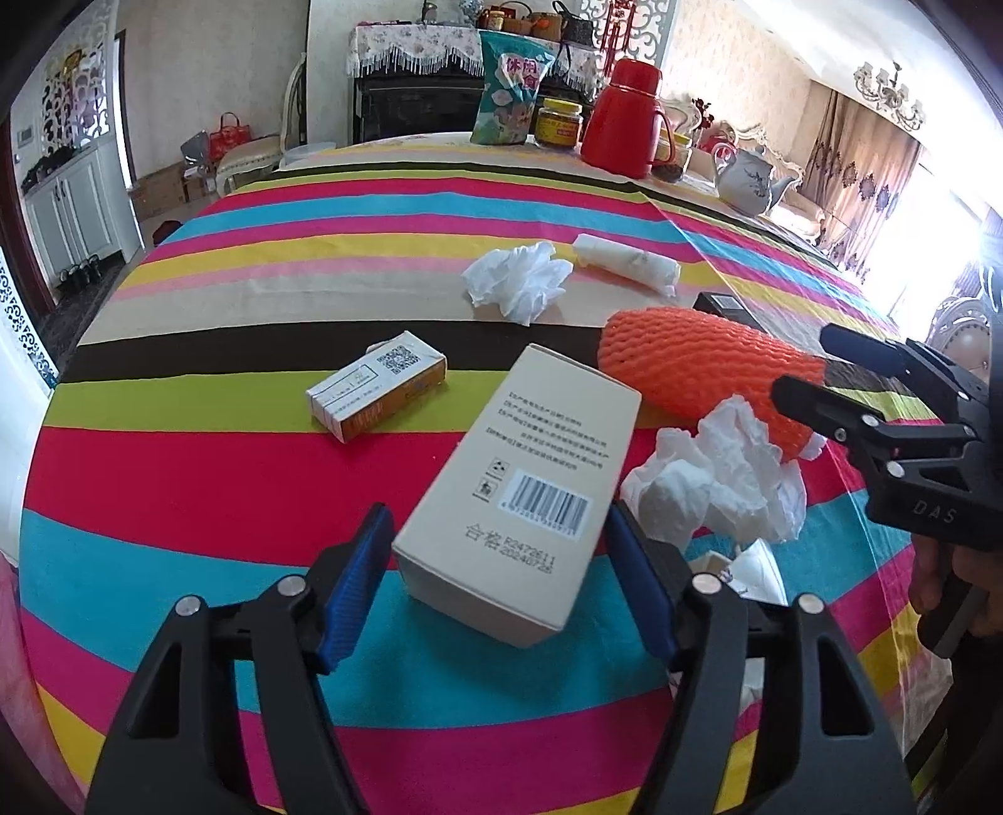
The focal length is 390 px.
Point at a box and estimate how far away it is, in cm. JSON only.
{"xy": [496, 547], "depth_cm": 10.0}
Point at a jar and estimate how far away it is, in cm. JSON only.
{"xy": [558, 123], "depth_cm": 57.6}
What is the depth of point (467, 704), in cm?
10.9
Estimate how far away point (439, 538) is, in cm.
9.9
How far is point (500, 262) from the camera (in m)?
0.233
